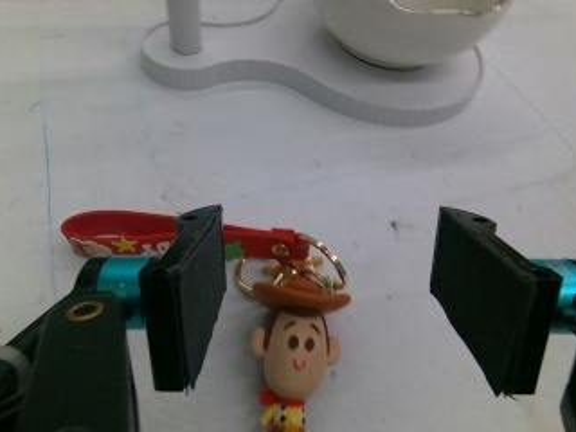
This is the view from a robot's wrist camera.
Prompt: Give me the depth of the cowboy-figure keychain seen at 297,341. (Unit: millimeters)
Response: ~149 mm

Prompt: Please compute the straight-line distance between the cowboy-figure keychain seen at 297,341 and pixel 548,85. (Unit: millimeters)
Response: ~315 mm

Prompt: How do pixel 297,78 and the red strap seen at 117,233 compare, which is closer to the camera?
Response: The red strap seen at 117,233

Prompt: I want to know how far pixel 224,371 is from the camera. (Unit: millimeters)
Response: ~162 mm

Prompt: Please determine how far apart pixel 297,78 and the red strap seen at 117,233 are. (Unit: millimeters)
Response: ~158 mm

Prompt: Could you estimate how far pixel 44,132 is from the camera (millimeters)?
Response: ~218 mm

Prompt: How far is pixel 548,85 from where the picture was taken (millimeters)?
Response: ~321 mm

